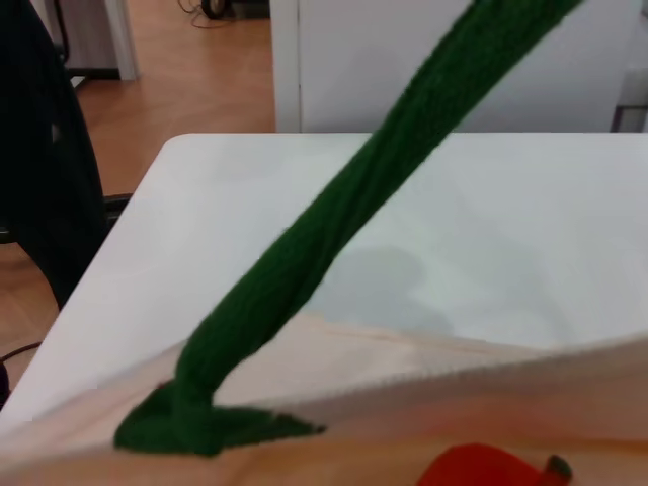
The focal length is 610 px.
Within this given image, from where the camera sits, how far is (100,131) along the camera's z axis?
2220 millimetres

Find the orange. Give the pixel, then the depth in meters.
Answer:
(491,469), 0.313 meters

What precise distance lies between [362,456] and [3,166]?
691mm

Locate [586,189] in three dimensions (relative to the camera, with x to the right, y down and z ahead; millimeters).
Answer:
(236, -50, 571)

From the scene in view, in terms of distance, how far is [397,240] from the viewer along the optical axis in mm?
510

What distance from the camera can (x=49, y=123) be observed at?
81.6 cm

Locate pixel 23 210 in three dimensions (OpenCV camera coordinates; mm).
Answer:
(-427, -48, 861)

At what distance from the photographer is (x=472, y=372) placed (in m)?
0.366

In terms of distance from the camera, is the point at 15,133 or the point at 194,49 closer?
the point at 15,133

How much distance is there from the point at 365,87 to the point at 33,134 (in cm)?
44.0

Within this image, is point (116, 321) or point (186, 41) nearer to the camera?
point (116, 321)

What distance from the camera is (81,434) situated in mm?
349

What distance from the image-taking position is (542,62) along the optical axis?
0.684m

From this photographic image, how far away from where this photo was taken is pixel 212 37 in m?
2.993

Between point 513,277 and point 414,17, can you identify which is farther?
point 414,17

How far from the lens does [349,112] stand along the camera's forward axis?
0.720m

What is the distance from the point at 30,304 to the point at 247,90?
50.95 inches

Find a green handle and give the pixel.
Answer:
(334, 233)

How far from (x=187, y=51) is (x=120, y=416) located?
274.1cm
